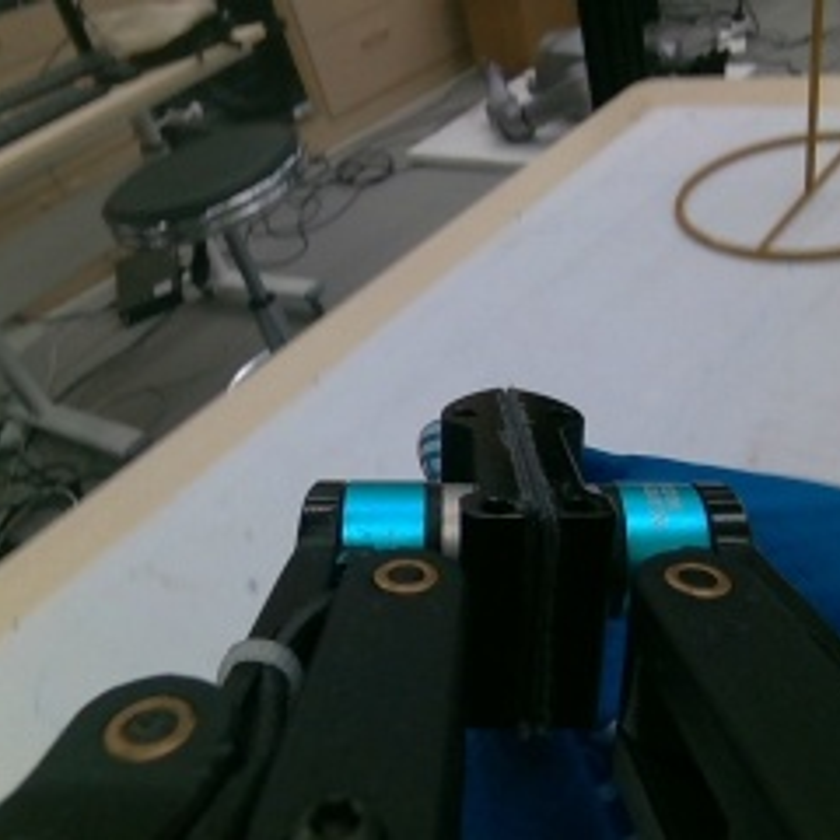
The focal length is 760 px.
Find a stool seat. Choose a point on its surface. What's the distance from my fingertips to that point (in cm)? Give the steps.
Where the fingertips would meet: at (495, 470), depth ≈ 11.4 cm
Stool seat: at (197, 190), depth ≈ 105.2 cm
Ahead = object depth − fingertip depth = 105.2 − 11.4 = 93.8 cm
Right of the fingertips ≈ -33.3 cm
Down from the fingertips ≈ -32.6 cm
Straight-line distance = √(ahead² + right² + down²) = √(93.8² + (-33.3)² + (-32.6)²) = 104.7 cm
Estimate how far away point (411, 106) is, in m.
2.97
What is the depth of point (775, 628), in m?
0.06
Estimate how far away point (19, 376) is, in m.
1.66
